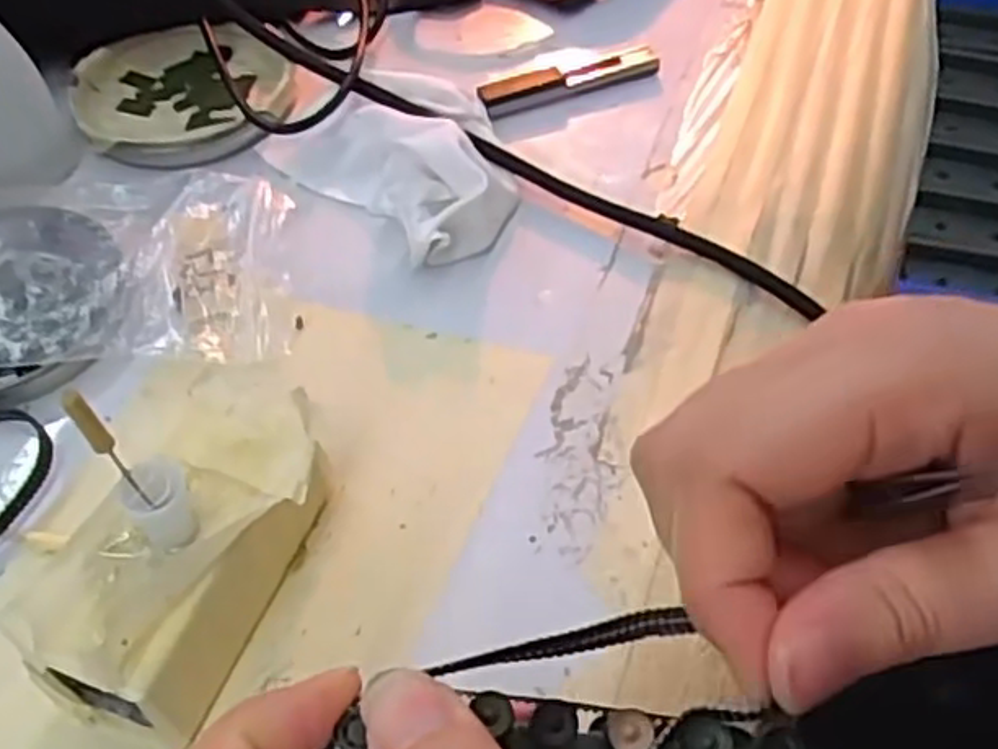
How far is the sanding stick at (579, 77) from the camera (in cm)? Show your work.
Endpoints: (481, 103), (656, 55)
Real size: about 6.6 cm
Size in pixels = sqrt((656 - 481)^2 + (103 - 55)^2) = 181 px
Focal length: about 990 px
Depth = focal length * real size / size in pixels = 990 * 6.6 / 181 = 36.1 cm
